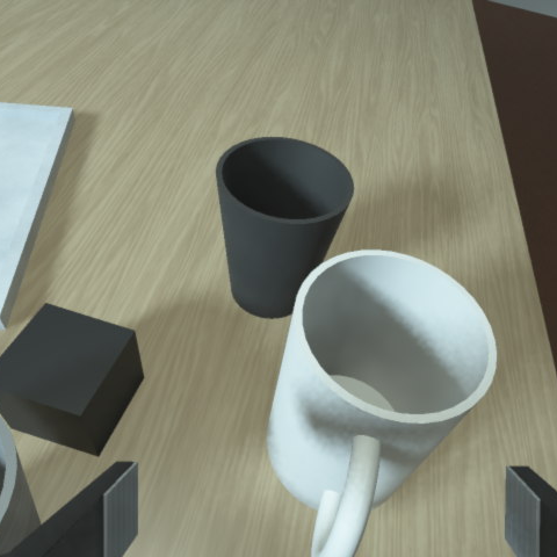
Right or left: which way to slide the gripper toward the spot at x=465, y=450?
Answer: Right.
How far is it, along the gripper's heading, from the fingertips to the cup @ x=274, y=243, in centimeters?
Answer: 11.5 centimeters.
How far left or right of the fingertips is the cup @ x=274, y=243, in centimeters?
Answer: 2.3 centimeters to the left.
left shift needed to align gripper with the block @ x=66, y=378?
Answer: Yes.
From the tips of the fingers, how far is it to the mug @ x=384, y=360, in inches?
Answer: 5.3 inches.
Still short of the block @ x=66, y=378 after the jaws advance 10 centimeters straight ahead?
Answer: No.
